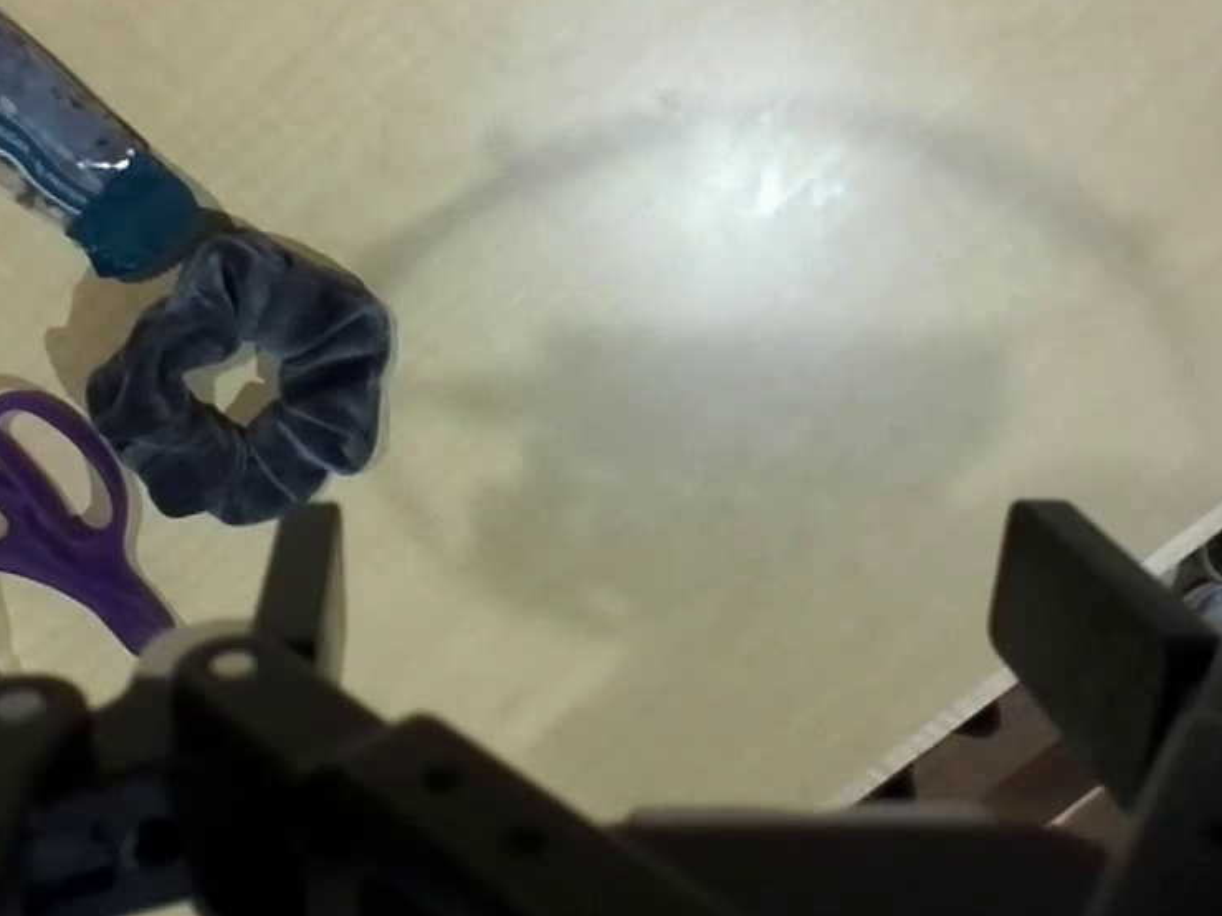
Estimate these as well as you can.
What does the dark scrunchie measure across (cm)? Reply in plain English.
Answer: The breadth of the dark scrunchie is about 9.0 cm.
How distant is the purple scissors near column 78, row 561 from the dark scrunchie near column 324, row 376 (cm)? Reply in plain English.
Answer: In the real scene, the dark scrunchie and the purple scissors are separated by 11.2 cm, point to point.
